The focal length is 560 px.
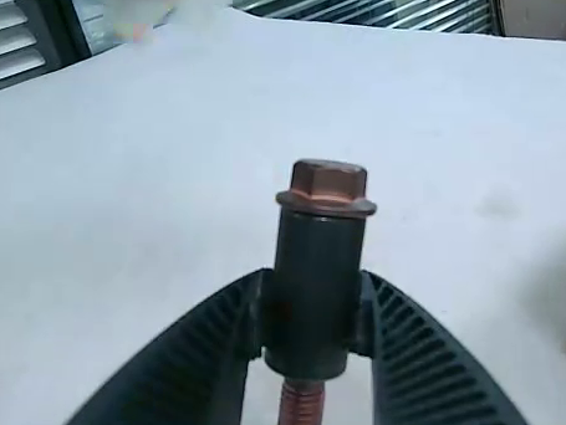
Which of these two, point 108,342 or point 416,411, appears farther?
point 108,342

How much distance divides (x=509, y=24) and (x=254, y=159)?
29.76 inches

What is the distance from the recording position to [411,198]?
0.267m

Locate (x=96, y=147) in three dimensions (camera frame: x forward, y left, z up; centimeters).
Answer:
(39.8, 12.8, 4.5)

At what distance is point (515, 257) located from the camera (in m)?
0.216

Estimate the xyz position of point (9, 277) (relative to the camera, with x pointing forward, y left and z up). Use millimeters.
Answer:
(277, 129, -31)

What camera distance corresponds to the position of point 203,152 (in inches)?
14.04

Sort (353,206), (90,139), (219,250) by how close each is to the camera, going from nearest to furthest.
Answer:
1. (353,206)
2. (219,250)
3. (90,139)

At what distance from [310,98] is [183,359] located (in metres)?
0.321

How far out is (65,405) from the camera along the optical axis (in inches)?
7.93

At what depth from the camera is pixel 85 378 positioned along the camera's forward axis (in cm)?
21.1

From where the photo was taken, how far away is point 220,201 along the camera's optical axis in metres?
0.301

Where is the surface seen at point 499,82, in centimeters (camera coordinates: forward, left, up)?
(36.1, -14.3, 8.6)

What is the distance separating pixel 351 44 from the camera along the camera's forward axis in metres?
0.494

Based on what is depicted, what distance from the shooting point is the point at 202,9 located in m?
0.112

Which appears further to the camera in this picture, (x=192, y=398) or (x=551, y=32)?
(x=551, y=32)

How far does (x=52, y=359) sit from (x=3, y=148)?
260 mm

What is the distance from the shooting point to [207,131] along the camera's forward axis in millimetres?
386

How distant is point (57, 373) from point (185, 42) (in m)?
0.457

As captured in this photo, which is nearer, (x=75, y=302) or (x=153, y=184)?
(x=75, y=302)

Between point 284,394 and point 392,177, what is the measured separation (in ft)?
0.593

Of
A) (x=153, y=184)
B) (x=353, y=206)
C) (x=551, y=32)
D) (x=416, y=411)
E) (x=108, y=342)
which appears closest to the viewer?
(x=416, y=411)

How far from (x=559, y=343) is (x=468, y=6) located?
0.855m
